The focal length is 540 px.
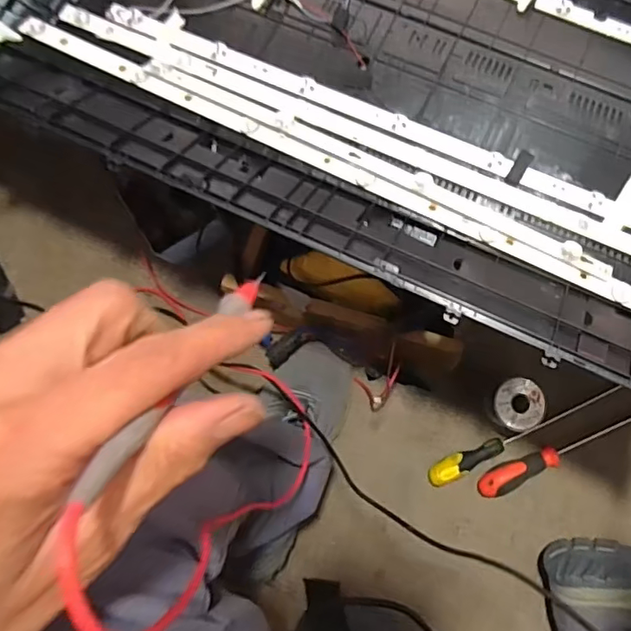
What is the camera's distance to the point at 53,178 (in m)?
0.76

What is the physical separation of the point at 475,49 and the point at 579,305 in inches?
9.22

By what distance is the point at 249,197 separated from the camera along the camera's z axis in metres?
0.41

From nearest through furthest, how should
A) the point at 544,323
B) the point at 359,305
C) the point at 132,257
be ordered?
the point at 544,323, the point at 359,305, the point at 132,257

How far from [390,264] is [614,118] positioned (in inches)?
8.80

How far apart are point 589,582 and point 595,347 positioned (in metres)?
0.34

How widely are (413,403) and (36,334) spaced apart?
56.5 centimetres

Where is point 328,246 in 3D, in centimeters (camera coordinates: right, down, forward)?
(1.3, -5.2, 39.2)

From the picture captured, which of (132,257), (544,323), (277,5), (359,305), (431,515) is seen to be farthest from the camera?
(132,257)

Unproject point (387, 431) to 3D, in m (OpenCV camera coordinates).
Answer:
(0.098, 0.141, 0.697)

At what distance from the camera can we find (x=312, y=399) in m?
0.63

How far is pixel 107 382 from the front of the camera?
0.593 feet

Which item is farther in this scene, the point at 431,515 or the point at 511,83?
the point at 431,515

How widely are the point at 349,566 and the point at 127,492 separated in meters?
0.56

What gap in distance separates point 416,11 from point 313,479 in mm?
447

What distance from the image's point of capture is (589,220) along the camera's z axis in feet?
1.24

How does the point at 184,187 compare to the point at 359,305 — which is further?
the point at 359,305

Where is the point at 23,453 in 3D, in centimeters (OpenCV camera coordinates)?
(-7.3, 3.4, 16.7)

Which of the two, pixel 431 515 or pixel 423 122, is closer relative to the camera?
pixel 423 122

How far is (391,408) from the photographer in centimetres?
70.2

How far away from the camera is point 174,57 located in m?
0.47

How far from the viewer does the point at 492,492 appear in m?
0.64

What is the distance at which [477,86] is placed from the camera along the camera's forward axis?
16.33 inches
